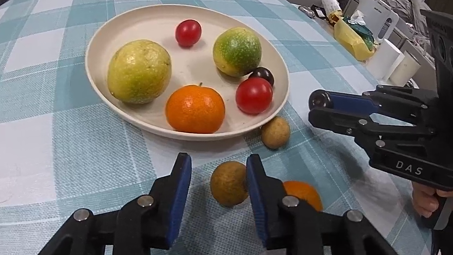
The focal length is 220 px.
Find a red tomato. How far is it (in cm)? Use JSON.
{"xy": [253, 97], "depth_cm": 17.1}
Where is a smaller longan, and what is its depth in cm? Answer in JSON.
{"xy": [276, 131], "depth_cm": 16.0}
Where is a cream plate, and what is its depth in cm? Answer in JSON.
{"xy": [155, 23], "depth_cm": 24.3}
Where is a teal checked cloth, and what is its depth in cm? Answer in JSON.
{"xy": [38, 149], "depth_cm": 11.6}
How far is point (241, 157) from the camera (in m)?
0.162
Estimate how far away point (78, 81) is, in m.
0.168
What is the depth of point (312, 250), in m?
0.051
